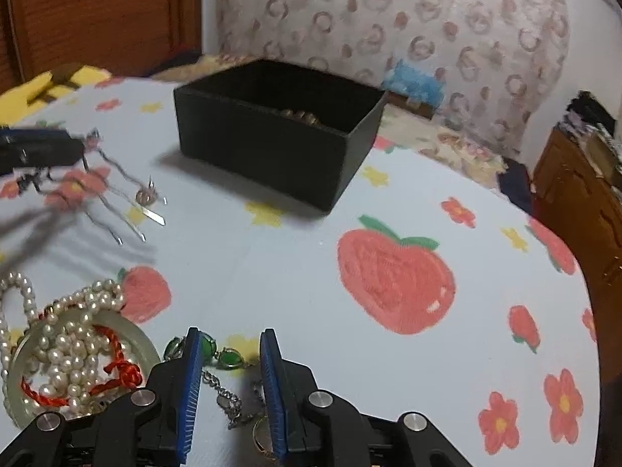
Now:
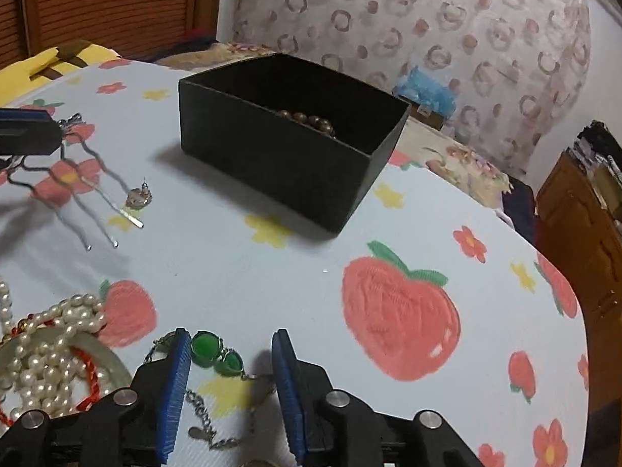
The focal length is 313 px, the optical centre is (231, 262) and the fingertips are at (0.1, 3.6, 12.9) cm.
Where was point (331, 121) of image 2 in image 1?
[316, 114]
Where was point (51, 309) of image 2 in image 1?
[75, 294]
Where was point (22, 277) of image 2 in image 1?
[56, 272]
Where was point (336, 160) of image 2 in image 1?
[320, 146]
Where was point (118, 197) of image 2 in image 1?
[133, 197]
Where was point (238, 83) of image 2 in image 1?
[226, 88]
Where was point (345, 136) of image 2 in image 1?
[327, 124]
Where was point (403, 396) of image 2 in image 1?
[405, 347]
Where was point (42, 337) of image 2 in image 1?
[68, 317]
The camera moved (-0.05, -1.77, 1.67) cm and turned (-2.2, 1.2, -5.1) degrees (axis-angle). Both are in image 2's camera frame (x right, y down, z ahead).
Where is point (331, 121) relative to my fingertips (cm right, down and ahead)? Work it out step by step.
Same point in image 1: (316, 114)
Lens distortion: too large to triangulate
Depth ≈ 24.2 cm
Right of the camera ≈ 8.7 cm
Down from the camera ≈ -12.2 cm
Offset = (right, down, depth) − fingertips = (8.7, -12.2, 24.2) − (0.1, 3.6, 12.9) = (8.6, -15.8, 11.3) cm
Between the fingers? no
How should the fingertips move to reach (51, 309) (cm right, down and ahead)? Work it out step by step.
Same point in image 1: (75, 294)
Lens distortion: too large to triangulate
Depth ≈ 12.4 cm
Right of the camera ≈ -8.1 cm
Down from the camera ≈ 2.1 cm
Offset = (right, down, depth) − fingertips = (-8.1, 2.1, 12.4) − (0.1, 3.6, 12.9) = (-8.2, -1.5, -0.5) cm
Between the fingers? no
